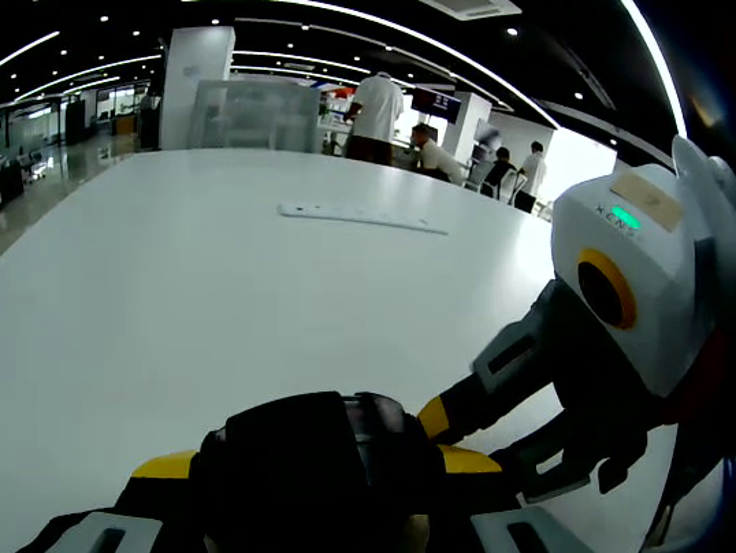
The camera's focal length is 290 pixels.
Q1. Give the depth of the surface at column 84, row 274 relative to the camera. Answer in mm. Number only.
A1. 185

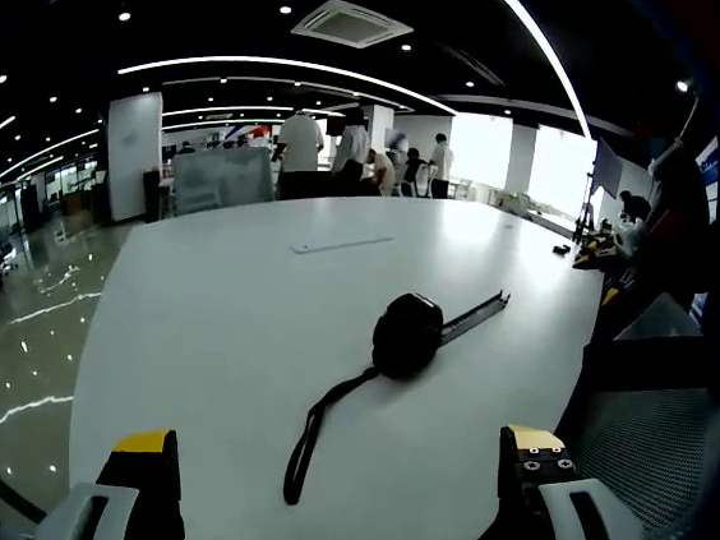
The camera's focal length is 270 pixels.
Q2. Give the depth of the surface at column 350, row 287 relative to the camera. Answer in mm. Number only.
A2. 475

